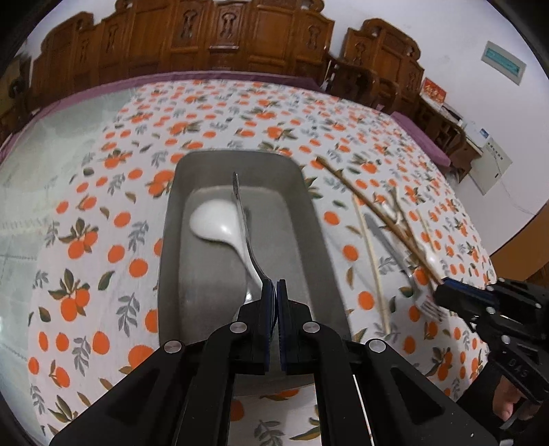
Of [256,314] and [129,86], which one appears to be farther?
[129,86]

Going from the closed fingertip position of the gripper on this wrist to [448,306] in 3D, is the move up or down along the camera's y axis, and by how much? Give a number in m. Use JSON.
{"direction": "down", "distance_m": 0.019}

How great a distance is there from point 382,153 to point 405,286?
31.3cm

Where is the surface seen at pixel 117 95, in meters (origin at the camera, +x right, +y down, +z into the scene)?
(-0.430, -0.377, 0.362)

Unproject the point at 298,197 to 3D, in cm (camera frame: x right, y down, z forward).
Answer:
(2.5, -3.7, 21.1)

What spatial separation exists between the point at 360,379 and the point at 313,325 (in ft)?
0.10

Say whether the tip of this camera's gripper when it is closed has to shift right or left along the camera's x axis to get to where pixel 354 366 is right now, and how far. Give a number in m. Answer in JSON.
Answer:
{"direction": "right", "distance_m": 0.031}

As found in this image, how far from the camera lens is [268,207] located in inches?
9.31

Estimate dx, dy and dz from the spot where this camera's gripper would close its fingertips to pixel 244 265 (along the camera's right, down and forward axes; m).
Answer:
(-0.027, -0.006, 0.061)

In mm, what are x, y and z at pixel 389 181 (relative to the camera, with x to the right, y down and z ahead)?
(211, -96, 338)

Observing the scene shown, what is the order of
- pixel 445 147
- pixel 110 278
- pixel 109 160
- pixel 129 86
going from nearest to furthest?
pixel 110 278 → pixel 109 160 → pixel 129 86 → pixel 445 147

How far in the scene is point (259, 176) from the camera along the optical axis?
234mm

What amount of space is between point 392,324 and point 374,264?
0.243 feet

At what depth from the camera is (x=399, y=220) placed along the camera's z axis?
11.11 inches

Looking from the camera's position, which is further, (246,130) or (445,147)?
(445,147)

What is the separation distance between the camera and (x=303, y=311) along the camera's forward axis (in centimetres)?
9.4

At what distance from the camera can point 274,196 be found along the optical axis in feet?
0.81

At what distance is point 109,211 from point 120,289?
3.97 inches

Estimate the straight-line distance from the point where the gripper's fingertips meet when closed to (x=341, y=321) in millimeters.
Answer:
55

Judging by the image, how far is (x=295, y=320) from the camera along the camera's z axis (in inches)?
3.44

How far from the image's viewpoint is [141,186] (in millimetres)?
218

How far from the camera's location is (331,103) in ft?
1.68

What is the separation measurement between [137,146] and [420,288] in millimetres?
455

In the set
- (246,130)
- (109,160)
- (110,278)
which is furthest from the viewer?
(246,130)

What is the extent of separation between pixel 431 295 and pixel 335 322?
0.608 ft

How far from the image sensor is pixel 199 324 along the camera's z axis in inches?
6.08

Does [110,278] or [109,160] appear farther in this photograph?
[109,160]
